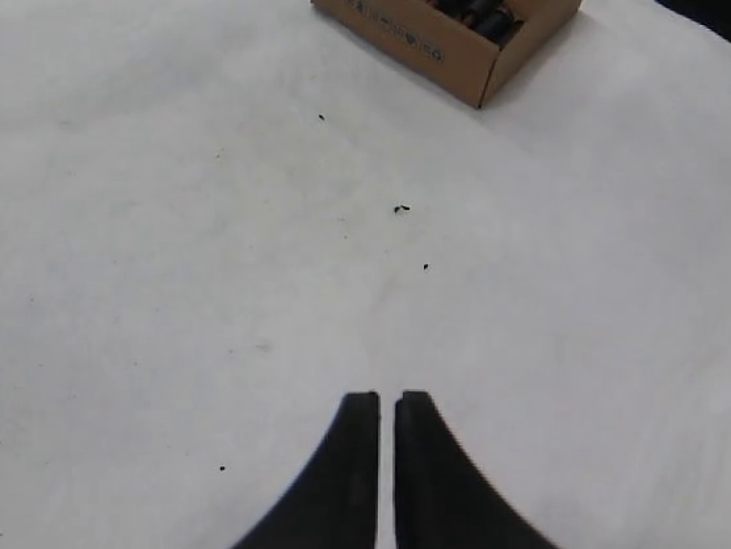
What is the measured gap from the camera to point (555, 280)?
0.375 metres

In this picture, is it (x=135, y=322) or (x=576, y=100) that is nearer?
(x=135, y=322)

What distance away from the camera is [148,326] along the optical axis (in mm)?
339

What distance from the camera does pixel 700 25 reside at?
50.5 cm

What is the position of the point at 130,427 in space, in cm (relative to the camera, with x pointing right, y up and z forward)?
(-11.2, -7.3, 31.3)

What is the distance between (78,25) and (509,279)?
336 millimetres

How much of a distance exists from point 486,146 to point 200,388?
0.778ft

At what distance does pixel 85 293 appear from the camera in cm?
34.5

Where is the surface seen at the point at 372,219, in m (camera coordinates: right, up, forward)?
(0.004, 0.033, 0.384)

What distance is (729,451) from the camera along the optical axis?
0.333 m

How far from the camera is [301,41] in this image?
45.3 centimetres

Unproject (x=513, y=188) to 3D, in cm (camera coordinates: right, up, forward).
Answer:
(9.6, 5.5, 40.6)

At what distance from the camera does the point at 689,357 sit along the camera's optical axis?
14.10 inches

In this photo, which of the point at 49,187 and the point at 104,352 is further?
the point at 49,187

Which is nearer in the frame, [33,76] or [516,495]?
[516,495]

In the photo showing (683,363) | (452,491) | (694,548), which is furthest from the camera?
(683,363)

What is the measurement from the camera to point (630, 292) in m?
0.376

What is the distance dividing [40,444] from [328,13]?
338 millimetres

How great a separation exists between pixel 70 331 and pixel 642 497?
0.299 meters

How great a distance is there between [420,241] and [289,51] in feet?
0.573

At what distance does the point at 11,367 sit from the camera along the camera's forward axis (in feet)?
1.058

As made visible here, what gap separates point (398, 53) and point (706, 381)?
11.35 inches

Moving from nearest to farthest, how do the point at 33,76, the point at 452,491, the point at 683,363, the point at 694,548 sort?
1. the point at 452,491
2. the point at 694,548
3. the point at 683,363
4. the point at 33,76
